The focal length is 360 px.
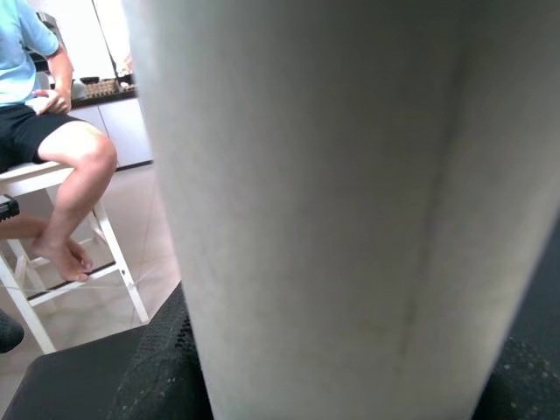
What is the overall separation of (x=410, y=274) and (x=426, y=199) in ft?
0.036

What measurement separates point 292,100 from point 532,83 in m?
0.027

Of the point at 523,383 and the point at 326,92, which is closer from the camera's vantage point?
the point at 326,92

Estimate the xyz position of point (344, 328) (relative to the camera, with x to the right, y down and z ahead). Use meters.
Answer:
(0.009, 0.018, 0.053)

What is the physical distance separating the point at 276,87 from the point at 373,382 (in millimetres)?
49

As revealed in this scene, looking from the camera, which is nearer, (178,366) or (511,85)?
(511,85)

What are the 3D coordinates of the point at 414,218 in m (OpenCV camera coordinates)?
(0.017, 0.002, 0.045)

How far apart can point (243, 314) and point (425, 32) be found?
4.5cm

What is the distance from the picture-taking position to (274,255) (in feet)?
0.162

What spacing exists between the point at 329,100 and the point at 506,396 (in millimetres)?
61

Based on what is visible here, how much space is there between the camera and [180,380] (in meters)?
0.062

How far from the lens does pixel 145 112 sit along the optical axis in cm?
5.2

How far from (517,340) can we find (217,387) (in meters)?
0.058

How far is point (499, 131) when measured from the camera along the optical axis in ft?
0.137

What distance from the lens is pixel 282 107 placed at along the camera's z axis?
4.2cm

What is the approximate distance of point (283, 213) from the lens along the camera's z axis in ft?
0.152

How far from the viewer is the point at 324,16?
0.122 ft

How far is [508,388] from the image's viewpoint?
0.062 metres

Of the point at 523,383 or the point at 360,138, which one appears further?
the point at 523,383

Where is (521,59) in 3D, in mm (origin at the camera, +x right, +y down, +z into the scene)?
(26, -16, 39)

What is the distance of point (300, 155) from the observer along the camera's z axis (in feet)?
0.142
